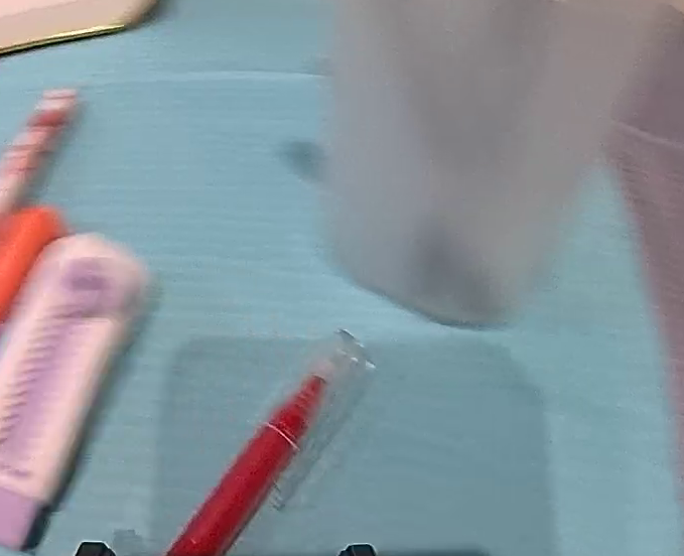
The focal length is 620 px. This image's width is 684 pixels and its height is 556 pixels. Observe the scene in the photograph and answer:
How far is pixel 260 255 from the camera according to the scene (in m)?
0.176

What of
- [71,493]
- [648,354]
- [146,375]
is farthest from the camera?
[648,354]

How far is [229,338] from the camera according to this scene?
15.7 cm

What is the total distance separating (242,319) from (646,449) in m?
0.116

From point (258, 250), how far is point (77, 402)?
7.1 cm

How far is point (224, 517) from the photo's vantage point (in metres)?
0.121

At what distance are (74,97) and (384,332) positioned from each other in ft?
0.476

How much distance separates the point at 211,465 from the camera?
0.135 metres

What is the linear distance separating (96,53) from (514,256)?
193mm

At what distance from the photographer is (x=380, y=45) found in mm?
122

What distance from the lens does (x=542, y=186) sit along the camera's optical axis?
12.9cm

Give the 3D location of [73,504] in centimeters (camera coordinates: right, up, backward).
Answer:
(-6.1, -5.1, -12.4)

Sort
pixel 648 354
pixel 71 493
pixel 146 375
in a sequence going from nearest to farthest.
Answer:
pixel 71 493 < pixel 146 375 < pixel 648 354

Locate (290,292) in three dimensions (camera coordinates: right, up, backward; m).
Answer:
(-0.014, -0.004, -0.169)

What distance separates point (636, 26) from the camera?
0.098m

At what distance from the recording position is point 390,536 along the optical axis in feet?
0.424

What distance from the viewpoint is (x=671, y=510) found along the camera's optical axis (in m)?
0.140

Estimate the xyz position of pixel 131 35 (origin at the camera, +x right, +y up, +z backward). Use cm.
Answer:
(-8.7, 11.1, -24.9)

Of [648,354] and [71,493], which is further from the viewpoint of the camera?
[648,354]

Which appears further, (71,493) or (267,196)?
(267,196)

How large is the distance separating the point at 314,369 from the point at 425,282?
0.121 ft

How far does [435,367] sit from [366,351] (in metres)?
0.019

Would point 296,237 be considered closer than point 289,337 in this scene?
No
